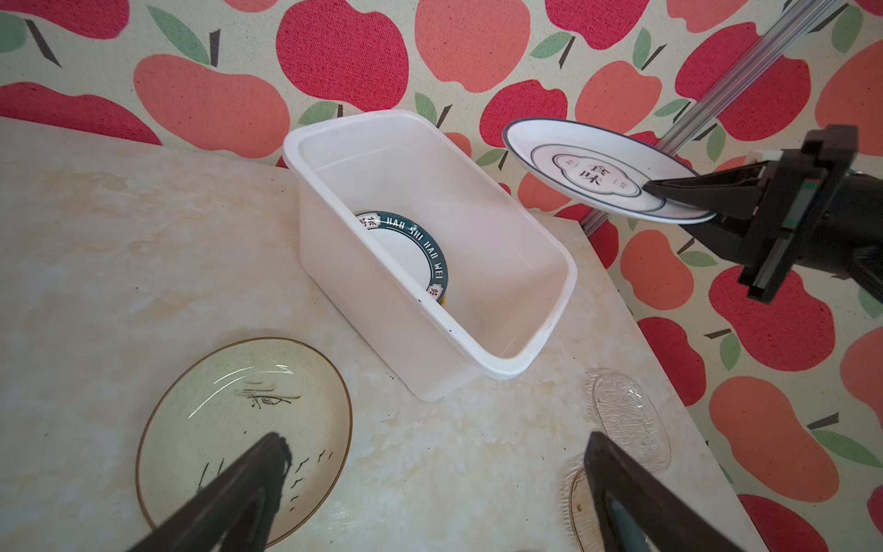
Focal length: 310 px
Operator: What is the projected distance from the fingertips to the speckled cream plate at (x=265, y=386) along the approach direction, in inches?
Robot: 7.6in
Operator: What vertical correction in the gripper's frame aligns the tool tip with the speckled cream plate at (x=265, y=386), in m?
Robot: 0.173m down
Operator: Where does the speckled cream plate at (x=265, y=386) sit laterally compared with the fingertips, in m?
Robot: 0.184m left
